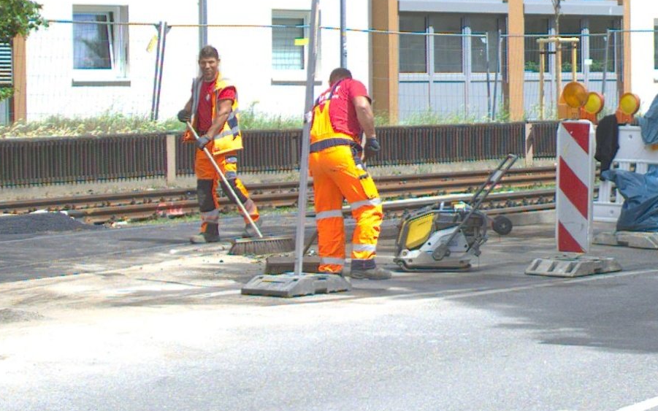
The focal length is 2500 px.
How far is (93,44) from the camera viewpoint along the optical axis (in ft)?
145

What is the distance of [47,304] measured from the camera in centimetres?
1623

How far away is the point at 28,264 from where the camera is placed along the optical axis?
63.9ft

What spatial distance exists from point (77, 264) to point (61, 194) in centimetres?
1131

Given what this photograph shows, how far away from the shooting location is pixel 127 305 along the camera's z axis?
16151 mm

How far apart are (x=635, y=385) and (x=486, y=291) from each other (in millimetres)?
5144

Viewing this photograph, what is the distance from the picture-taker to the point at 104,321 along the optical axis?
1536cm

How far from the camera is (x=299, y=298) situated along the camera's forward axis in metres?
17.0

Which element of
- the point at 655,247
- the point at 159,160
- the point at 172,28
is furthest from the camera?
the point at 172,28

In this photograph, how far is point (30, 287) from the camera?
17.3 metres

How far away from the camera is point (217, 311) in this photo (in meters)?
16.0

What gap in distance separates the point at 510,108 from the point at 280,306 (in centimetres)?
2522

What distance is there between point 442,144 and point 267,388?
24619mm

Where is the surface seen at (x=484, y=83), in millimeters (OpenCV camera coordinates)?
(3148, -2451, 50479)

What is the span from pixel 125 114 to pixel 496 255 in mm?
17947

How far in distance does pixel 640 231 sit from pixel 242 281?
5.21m

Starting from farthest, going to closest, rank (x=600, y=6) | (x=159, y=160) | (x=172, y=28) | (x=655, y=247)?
(x=600, y=6), (x=172, y=28), (x=159, y=160), (x=655, y=247)

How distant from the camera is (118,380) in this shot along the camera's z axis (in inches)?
502

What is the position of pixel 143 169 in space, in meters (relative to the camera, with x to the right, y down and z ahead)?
(-2.36, -0.45, 31.99)

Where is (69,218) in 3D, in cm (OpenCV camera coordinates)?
(-268, 13, 2598)

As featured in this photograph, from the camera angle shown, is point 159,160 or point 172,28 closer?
point 159,160
